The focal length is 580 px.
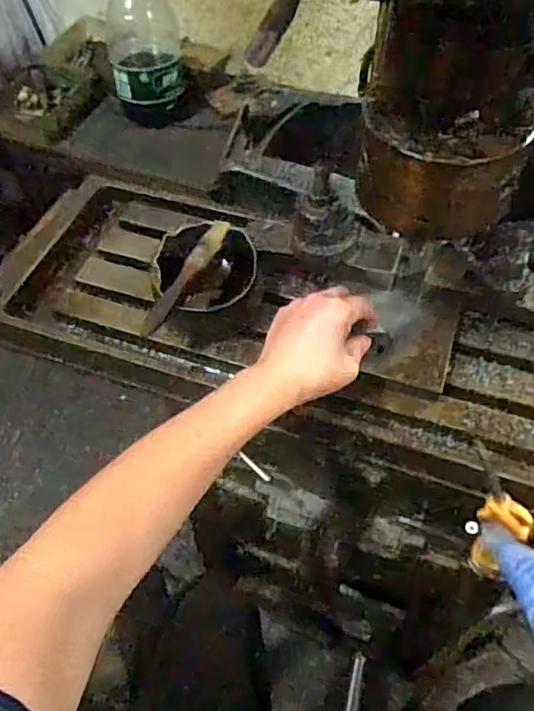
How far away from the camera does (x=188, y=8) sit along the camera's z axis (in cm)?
170.1

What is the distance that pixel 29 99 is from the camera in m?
1.621

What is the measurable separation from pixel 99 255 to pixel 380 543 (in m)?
0.453

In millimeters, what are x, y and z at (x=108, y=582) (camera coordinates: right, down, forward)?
(-82, 118, 300)

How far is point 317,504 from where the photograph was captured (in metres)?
0.651

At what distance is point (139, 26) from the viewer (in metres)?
1.438

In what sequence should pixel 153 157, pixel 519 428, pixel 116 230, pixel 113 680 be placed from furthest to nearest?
pixel 153 157
pixel 116 230
pixel 113 680
pixel 519 428

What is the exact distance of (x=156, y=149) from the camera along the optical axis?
1.506 meters

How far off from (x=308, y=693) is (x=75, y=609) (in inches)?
16.69

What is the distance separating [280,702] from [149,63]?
55.81 inches

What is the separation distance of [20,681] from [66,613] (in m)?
0.034

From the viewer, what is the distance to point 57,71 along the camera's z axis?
165.2cm

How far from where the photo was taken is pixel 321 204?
1.762 ft

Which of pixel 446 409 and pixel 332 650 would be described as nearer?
pixel 446 409

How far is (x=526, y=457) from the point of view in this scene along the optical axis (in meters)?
0.521

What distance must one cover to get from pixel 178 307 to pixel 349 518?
0.977 ft

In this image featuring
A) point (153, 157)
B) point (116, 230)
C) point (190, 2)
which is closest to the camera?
point (116, 230)

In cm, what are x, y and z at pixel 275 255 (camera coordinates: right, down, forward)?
(0.9, -10.5, 61.3)

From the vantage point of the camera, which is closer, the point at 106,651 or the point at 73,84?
the point at 106,651

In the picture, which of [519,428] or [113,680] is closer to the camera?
[519,428]

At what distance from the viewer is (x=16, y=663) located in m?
0.248

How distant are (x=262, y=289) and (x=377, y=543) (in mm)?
298

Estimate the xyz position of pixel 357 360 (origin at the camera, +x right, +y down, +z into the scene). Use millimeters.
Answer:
(72, 4, 465)
